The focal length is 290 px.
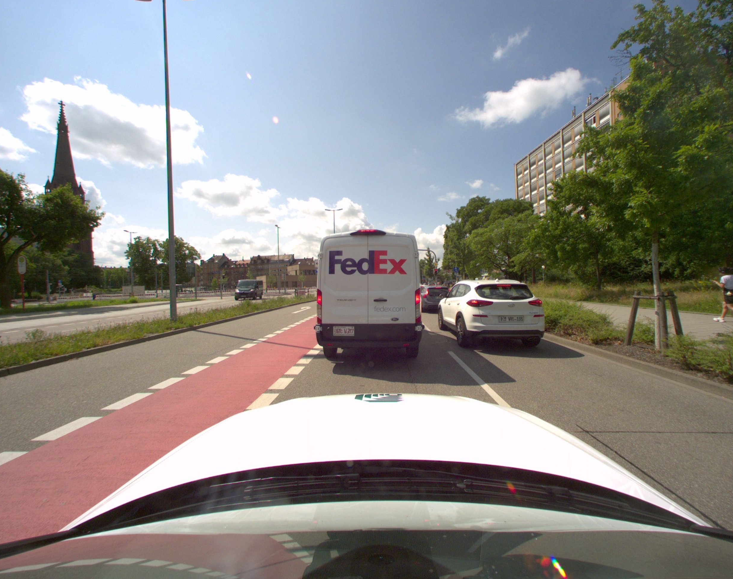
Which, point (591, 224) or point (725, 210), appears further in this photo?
point (725, 210)

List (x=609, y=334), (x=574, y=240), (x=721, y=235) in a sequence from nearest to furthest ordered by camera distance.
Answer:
(x=609, y=334) < (x=721, y=235) < (x=574, y=240)

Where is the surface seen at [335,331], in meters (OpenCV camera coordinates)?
(-0.54, 0.73, 5.11)

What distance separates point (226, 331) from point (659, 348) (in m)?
11.1

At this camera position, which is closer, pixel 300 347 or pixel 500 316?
pixel 500 316

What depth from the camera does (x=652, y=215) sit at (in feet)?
19.1

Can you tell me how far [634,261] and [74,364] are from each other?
32.8 metres

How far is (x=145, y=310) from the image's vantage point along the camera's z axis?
22.1 metres

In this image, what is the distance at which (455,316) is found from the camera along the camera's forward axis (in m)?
7.52

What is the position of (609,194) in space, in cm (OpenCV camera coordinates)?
(495, -192, 572)

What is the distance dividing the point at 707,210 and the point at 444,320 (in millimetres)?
13532

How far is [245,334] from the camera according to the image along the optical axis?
933cm

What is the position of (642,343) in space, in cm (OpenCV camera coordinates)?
(608, 118, 621)

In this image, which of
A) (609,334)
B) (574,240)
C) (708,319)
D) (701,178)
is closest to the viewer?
(701,178)

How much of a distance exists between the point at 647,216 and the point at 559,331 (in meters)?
3.78

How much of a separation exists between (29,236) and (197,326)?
23862mm

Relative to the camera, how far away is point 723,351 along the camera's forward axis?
407 cm

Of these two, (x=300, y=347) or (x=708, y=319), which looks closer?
(x=300, y=347)

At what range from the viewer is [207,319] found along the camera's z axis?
39.0 feet

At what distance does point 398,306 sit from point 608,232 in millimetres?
4917

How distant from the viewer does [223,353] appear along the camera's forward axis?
675 centimetres

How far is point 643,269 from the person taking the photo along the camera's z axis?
2408 cm

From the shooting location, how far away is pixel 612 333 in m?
6.60
